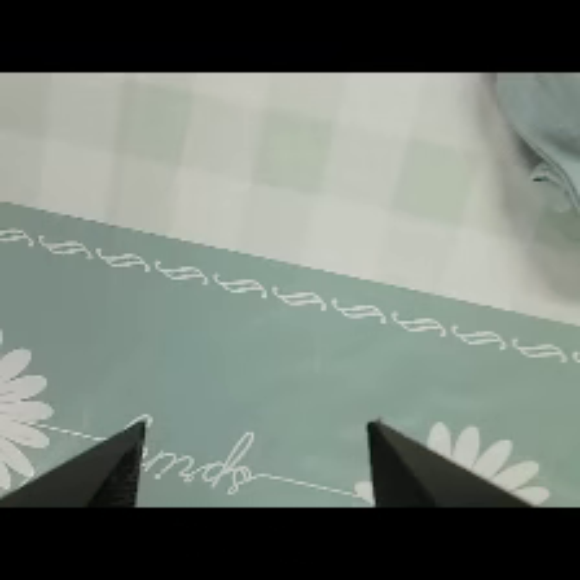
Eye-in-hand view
pixel (x=397, y=436)/pixel (x=198, y=234) farther from lens = pixel (x=198, y=234)
line length pixel (x=420, y=327) to pixel (x=485, y=356) (mm) = 42
lens-to-pixel (x=267, y=457) distance (mm) = 381
pixel (x=420, y=327) camera distance (mm) = 353
